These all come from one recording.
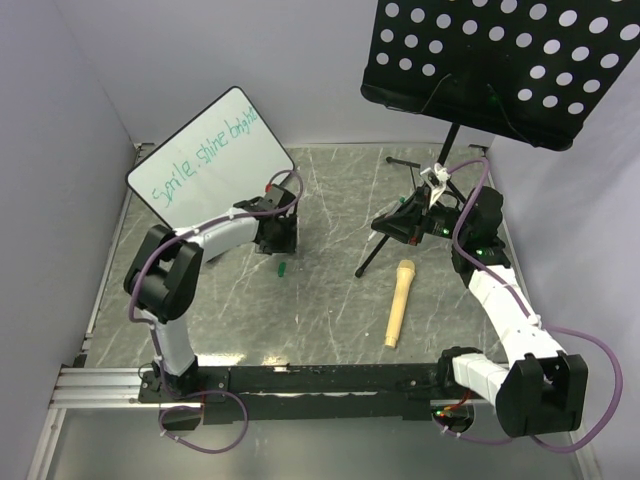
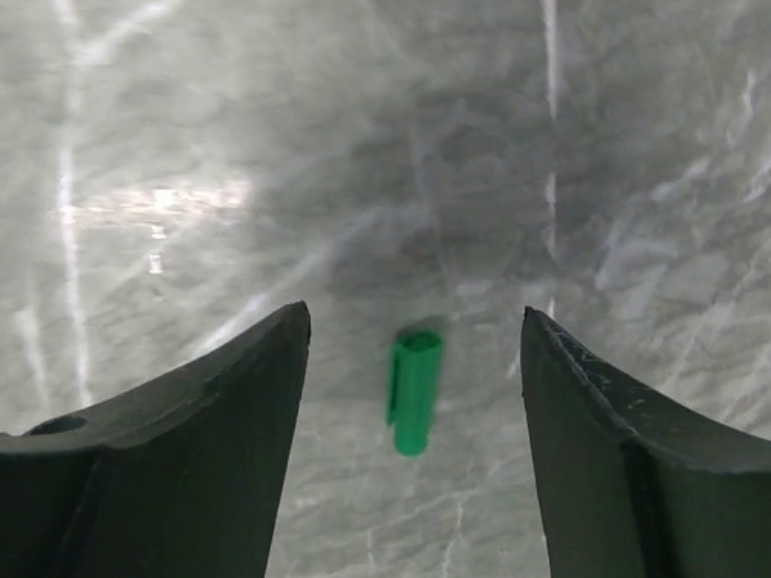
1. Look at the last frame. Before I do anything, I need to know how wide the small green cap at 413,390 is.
Approximately 15 millimetres
